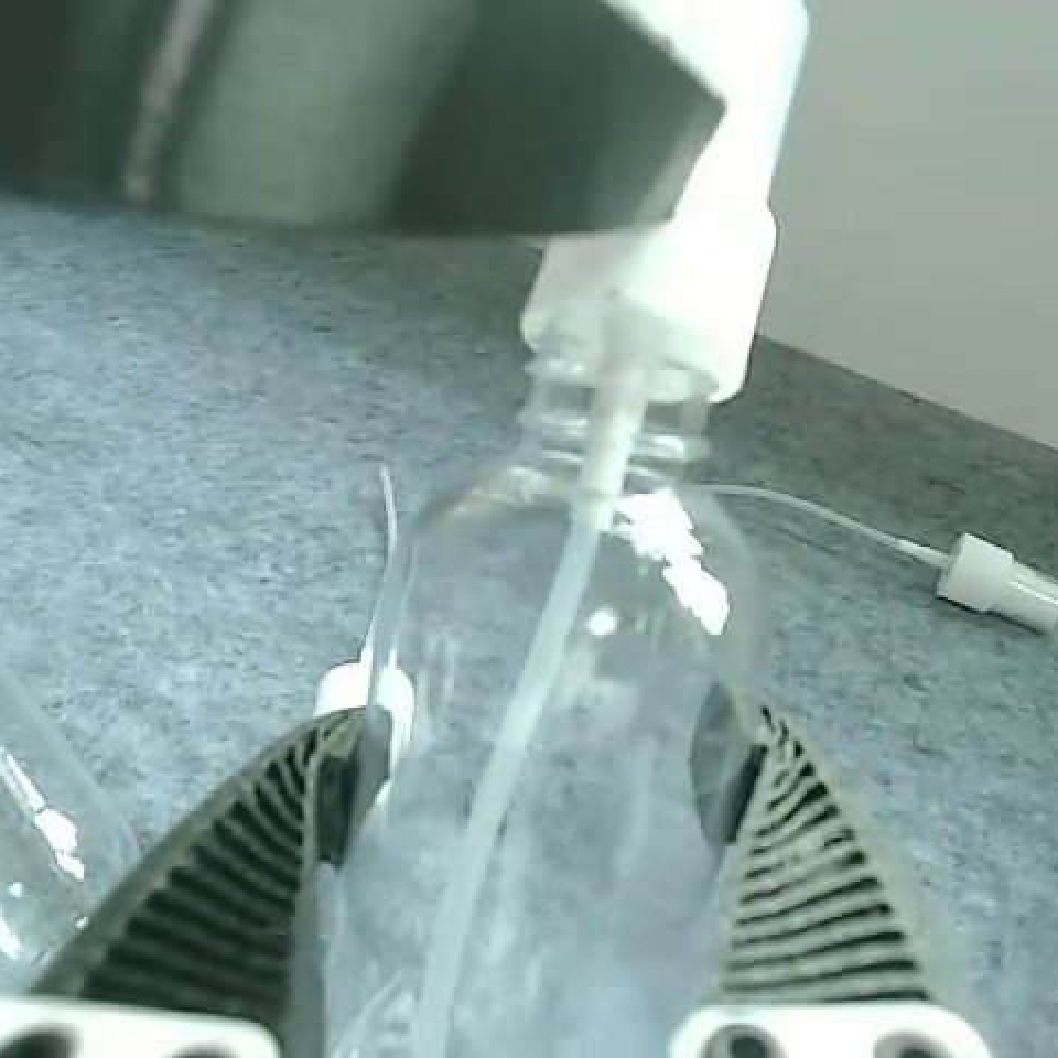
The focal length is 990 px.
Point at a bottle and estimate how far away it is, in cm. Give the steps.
Location: (583, 953)
Endpoints: (416, 696), (749, 750)
Apparent size = sqrt((749 - 416)**2 + (750 - 696)**2) = 337 px
Real size ~ 3.8 cm
Depth = focal length * real size / apparent size = 990 * 3.8 / 337 = 11.2 cm
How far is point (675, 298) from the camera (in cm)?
9.6
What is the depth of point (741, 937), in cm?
9.4
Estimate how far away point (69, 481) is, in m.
0.33
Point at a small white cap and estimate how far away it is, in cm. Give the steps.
Location: (984, 578)
Endpoints: (1000, 613), (1024, 564)
Apparent size = sqrt((1024 - 1000)**2 + (613 - 564)**2) = 55 px
Real size ~ 1.8 cm
Depth = focal length * real size / apparent size = 990 * 1.8 / 55 = 32.4 cm
